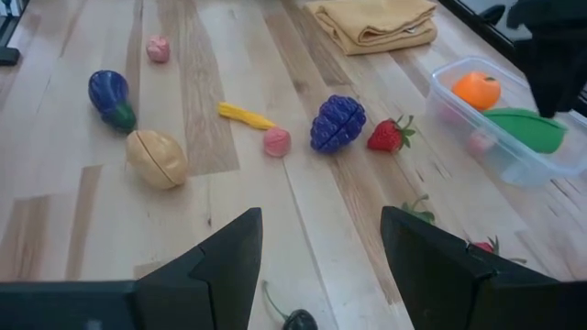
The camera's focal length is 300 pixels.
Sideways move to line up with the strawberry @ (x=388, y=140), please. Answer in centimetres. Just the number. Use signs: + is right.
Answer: 8.8
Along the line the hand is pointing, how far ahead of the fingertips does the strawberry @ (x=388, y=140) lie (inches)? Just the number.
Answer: 8.2
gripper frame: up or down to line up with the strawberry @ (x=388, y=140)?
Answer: down
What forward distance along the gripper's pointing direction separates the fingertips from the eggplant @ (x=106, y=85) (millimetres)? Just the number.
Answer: 199
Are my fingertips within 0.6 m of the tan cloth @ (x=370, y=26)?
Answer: Yes.
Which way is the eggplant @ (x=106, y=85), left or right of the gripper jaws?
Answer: left
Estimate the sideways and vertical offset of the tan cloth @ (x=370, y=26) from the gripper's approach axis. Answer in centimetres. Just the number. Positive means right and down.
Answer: (9.7, -9.5)
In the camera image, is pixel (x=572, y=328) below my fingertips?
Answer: Yes.
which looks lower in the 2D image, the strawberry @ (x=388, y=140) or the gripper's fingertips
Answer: The gripper's fingertips.
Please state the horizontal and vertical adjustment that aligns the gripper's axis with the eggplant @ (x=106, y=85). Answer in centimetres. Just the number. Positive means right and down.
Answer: (-19.2, -2.9)
